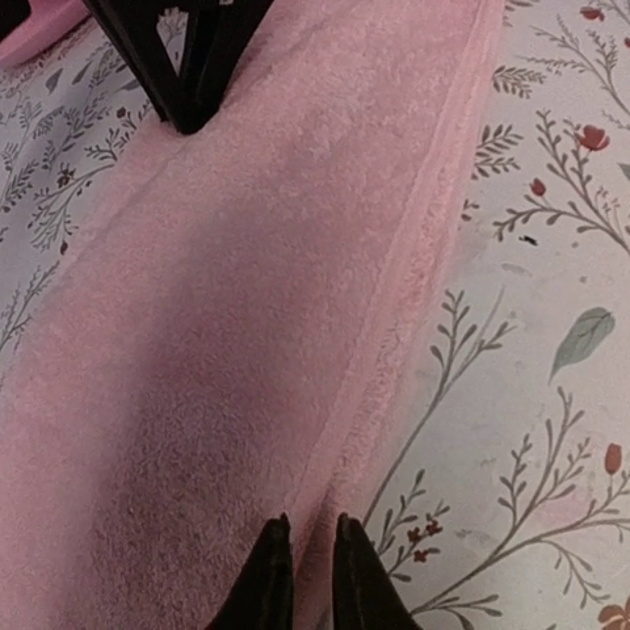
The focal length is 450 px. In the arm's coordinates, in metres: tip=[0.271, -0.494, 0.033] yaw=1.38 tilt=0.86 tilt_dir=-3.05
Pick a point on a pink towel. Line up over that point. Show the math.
Pink towel: pixel (205, 383)
Where the gripper would land: (335, 525)
Error right in the image ≈ -0.040 m
Error up in the image ≈ 0.041 m
Image right, in the arm's axes = (cos(yaw), sin(yaw)) = (cos(1.38), sin(1.38)) = (0.190, 0.982)
Image up, in the arm's axes = (-sin(yaw), cos(yaw)) = (-0.982, 0.190)
Move = error right × image right + error up × image up = -0.040 × (0.190, 0.982) + 0.041 × (-0.982, 0.190) = (-0.048, -0.031) m
Goal = tip + move = (0.271, -0.494) + (-0.048, -0.031) = (0.223, -0.525) m
Distance to move = √((-0.048)² + (-0.031)²) = 0.057 m
Already lined up (within 0.02 m)? 0.057 ≥ 0.02, so no
